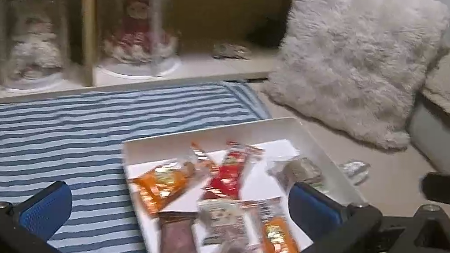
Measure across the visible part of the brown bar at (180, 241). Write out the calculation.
True span ≈ 4.7 cm
Endpoints: (159, 242), (195, 241)
Apparent span = √((195 - 159)² + (242 - 241)²) = 36 px
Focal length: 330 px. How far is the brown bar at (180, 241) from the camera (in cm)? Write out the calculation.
Distance from the camera = focal length × true span / apparent span = 330 × 4.7 / 36 = 43.1 cm
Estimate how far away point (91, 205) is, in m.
0.44
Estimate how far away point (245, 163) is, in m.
0.51
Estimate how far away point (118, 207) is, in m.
0.45
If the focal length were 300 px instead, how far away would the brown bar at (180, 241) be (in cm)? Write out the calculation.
Distance from the camera = focal length × true span / apparent span = 300 × 4.7 / 36 = 39.2 cm
